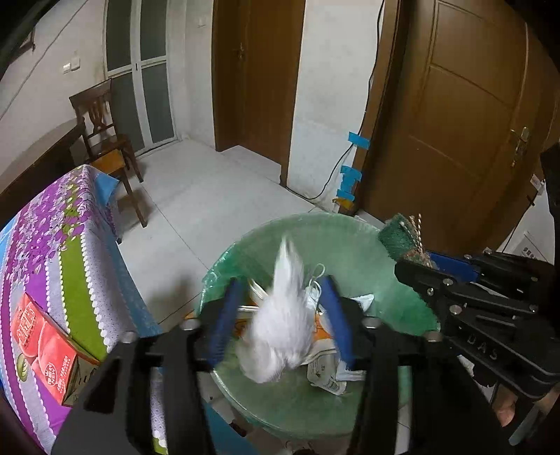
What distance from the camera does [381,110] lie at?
825mm

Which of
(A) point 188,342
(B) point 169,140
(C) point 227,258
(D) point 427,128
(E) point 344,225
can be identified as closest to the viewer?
(A) point 188,342

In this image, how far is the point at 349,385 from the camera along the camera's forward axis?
21.6cm

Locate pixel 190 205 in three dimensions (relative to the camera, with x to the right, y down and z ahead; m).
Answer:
(-0.612, -0.177, 1.346)

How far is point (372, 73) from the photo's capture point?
2.323ft

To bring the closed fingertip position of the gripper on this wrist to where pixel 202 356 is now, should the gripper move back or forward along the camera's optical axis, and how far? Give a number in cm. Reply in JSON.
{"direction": "back", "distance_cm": 6.9}

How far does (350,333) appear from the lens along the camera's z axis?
0.248 ft

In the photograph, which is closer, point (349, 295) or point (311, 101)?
point (349, 295)

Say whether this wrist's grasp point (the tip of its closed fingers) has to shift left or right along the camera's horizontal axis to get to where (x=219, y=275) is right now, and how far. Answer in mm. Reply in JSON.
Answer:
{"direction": "left", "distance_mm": 59}

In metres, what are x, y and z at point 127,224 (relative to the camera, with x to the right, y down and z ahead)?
(-1.045, -0.048, 1.175)

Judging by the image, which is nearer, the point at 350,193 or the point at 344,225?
the point at 344,225

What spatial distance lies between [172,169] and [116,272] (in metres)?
1.724

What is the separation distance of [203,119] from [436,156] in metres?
1.965

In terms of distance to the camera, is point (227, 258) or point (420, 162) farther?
point (420, 162)

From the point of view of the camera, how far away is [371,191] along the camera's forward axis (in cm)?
128.7

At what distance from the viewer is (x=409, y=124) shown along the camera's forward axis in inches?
34.88

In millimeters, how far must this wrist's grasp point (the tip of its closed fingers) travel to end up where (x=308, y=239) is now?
156

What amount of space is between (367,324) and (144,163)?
89.78 inches

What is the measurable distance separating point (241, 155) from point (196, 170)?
0.442 metres

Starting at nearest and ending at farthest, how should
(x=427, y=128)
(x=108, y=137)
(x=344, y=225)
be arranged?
(x=344, y=225) → (x=427, y=128) → (x=108, y=137)

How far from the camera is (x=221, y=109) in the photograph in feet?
5.295

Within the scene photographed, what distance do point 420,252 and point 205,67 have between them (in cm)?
203.2

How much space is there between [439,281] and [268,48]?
172.1 cm

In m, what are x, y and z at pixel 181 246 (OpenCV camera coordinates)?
(-0.561, 0.084, 1.109)

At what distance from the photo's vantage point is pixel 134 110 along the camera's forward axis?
1496 mm

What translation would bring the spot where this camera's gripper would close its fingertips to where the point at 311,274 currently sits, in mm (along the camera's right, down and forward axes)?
(44, 29, 181)

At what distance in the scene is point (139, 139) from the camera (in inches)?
68.27
